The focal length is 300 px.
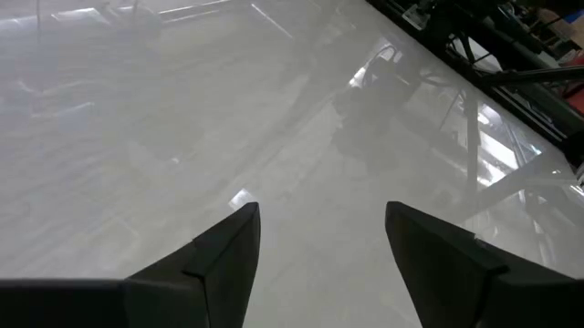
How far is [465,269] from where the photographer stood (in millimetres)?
63

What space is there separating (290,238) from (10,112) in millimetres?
174

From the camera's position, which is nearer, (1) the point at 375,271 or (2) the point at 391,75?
(1) the point at 375,271

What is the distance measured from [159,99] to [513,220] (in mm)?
401

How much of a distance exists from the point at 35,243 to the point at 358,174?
221 mm

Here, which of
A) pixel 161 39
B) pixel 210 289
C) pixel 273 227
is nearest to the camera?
pixel 210 289

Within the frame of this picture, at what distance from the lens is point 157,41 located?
24.6 cm

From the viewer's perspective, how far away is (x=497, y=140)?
48.8cm

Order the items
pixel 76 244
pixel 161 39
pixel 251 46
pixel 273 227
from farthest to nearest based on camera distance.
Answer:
pixel 251 46 → pixel 161 39 → pixel 273 227 → pixel 76 244

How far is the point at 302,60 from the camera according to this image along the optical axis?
341mm

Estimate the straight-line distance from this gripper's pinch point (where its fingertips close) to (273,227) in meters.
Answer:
0.090

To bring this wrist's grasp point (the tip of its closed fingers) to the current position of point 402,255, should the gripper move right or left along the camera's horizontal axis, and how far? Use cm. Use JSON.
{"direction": "right", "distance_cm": 2.4}

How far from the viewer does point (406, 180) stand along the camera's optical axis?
0.970 feet

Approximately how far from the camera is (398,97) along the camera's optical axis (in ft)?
1.329

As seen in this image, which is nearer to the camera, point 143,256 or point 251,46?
point 143,256

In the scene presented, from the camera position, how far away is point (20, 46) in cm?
18.4

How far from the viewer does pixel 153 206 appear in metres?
0.166

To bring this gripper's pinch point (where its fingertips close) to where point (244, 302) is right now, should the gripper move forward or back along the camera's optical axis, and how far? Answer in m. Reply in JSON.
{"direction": "back", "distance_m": 0.023}

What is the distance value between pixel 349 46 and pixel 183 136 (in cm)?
31.6

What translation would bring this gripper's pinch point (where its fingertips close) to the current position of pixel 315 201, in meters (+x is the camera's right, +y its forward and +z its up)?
(0.005, 0.114, -0.008)

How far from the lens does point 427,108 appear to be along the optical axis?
0.427 m

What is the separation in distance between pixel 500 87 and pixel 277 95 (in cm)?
57.2

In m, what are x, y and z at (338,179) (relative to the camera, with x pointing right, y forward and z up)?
(0.037, 0.250, -0.011)

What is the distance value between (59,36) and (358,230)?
0.254 metres

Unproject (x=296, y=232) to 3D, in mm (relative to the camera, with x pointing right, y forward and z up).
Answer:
(1, 199, -45)

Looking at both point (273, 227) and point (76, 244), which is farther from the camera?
point (273, 227)

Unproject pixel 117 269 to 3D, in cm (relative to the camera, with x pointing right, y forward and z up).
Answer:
(-8.5, 14.0, -4.9)
